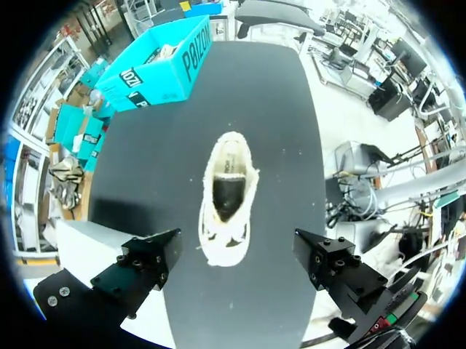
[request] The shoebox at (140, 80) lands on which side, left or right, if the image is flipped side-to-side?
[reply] right
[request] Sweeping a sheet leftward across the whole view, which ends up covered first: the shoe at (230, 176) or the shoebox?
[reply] the shoe
